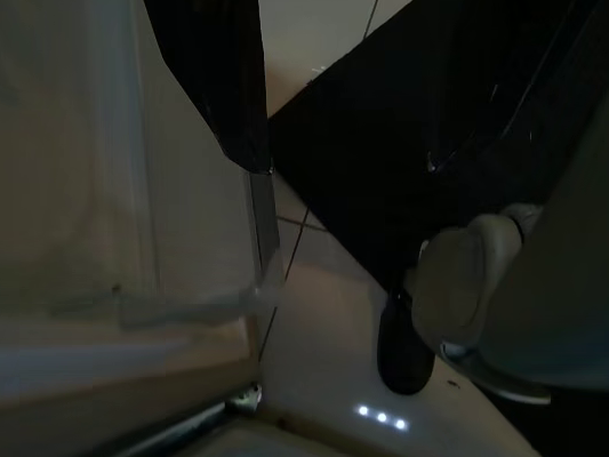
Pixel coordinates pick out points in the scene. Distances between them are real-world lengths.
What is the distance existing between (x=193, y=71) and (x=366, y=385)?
0.564m

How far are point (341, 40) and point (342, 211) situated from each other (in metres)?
0.272

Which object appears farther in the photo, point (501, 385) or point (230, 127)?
point (501, 385)

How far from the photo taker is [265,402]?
58.2 centimetres

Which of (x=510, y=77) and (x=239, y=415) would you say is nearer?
(x=510, y=77)

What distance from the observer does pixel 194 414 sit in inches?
16.39

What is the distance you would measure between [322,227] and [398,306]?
14.8cm

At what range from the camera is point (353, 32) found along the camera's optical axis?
690 mm

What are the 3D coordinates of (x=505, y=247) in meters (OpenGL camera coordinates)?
(0.119, -0.011, -0.266)

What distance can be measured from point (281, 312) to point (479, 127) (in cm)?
54.8

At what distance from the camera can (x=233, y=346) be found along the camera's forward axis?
1.646 feet

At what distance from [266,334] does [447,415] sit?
25.1 cm

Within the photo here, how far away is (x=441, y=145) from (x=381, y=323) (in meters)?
0.522

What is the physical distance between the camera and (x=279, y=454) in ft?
1.551

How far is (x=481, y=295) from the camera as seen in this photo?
266mm

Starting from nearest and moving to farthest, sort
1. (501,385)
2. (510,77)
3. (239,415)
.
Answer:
(510,77)
(501,385)
(239,415)

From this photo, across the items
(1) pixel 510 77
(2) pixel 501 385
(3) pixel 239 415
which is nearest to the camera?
(1) pixel 510 77

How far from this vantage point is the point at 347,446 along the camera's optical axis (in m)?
0.561

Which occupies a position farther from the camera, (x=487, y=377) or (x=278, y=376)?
(x=278, y=376)

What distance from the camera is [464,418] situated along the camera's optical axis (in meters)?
0.565

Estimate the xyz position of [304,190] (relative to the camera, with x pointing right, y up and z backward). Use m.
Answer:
(0.000, 0.054, -0.644)

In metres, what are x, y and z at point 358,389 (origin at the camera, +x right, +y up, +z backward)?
(0.069, -0.206, -0.583)

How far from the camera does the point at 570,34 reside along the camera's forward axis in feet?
0.211
